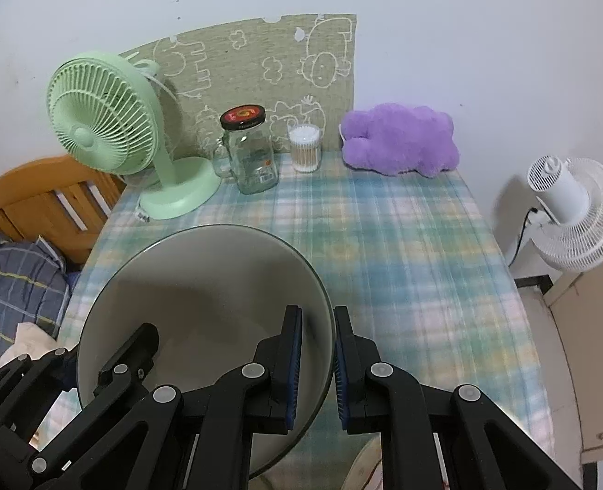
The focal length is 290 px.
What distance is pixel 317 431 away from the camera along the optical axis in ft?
0.81

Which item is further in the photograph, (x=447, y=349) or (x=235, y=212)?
(x=235, y=212)

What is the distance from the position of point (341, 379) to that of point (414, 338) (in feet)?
0.86

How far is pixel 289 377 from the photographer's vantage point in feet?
0.25

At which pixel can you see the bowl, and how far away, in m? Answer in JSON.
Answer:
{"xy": [205, 287], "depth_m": 0.154}

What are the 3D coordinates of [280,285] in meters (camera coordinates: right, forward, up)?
(-0.010, 0.137, -0.020)

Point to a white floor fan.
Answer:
[571, 213]

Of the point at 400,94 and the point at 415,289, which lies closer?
the point at 415,289

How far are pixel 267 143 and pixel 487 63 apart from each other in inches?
17.74

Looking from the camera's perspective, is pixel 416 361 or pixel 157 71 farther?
pixel 157 71

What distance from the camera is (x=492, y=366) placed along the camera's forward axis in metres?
0.26

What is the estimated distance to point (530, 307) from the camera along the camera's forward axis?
98.5 cm

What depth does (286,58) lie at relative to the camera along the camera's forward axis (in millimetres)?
417

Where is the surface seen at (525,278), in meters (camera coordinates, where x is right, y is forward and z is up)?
(1.015, 0.995, -0.155)

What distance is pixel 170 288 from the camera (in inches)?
5.84

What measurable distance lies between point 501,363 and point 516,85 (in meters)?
0.54

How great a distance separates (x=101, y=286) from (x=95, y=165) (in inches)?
7.53

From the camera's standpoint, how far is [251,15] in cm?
35.3

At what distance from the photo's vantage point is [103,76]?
0.23 meters
